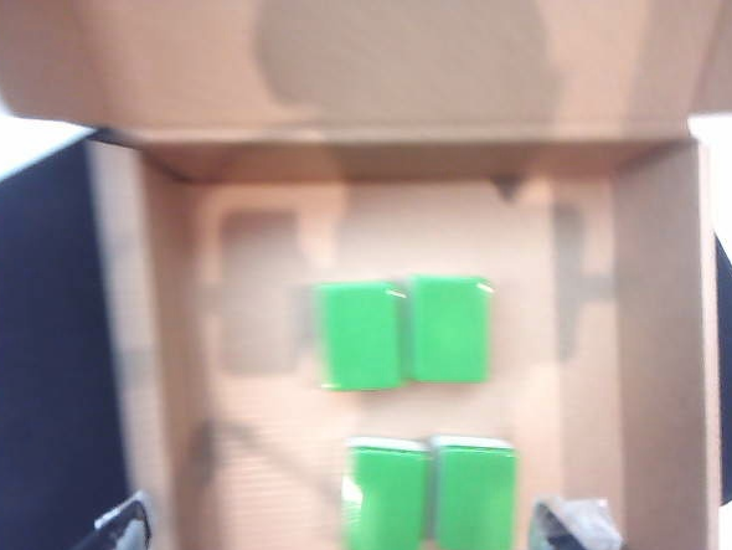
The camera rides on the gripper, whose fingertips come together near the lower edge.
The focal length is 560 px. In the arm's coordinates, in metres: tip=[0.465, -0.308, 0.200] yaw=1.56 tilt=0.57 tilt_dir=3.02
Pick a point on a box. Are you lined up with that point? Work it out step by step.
Box: pixel (506, 142)
Where the gripper would land: (343, 403)
Error right in the picture ≈ 0.055 m
Error up in the picture ≈ 0.101 m
Picture right, in the arm's axes = (cos(yaw), sin(yaw)) = (cos(1.56), sin(1.56)) = (0.011, 1.000)
Picture up, in the arm's axes = (-sin(yaw), cos(yaw)) = (-1.000, 0.011)
Move = error right · picture right + error up · picture up = 0.055 · (0.011, 1.000) + 0.101 · (-1.000, 0.011) = (-0.100, 0.056) m
Target = tip + move = (0.465, -0.308) + (-0.100, 0.056) = (0.365, -0.252) m
Length of the move = √((-0.100)² + 0.056²) = 0.115 m
Lined up (within 0.02 m)? 0.115 ≥ 0.02, so no
